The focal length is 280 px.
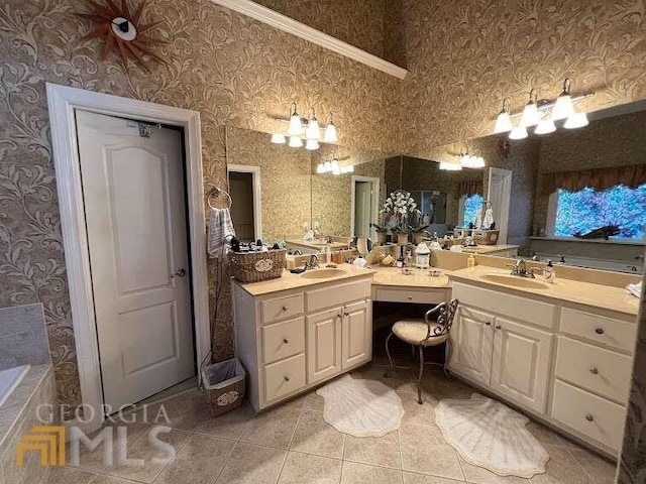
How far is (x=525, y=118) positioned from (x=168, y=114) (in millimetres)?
2588

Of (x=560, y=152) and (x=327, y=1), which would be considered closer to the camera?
(x=560, y=152)

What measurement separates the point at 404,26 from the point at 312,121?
1.60 meters

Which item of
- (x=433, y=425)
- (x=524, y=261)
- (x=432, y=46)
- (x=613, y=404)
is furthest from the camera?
(x=432, y=46)

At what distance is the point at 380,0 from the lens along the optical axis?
3.00 m

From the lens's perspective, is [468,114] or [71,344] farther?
[468,114]

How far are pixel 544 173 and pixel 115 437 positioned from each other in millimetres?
3528

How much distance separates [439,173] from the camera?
2.87 meters

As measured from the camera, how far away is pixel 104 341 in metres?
1.89

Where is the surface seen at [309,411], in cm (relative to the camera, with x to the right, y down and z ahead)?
(-10, 119, 200)

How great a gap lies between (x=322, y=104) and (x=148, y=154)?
59.6 inches

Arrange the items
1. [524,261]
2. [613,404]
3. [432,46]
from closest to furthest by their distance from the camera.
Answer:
1. [613,404]
2. [524,261]
3. [432,46]

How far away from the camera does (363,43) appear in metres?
2.93

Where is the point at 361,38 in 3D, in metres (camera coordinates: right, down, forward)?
(0.40, -2.08, 2.90)

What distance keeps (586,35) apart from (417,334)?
7.70 feet

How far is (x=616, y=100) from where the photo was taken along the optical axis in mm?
1830

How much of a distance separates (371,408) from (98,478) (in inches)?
64.0

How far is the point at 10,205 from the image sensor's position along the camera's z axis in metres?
1.51

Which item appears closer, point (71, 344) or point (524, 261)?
point (71, 344)

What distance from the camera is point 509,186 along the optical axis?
243 cm

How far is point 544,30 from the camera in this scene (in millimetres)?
2082

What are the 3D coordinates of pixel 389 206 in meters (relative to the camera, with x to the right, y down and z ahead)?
(0.71, -0.39, 3.06)

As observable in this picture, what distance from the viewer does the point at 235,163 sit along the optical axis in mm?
2229
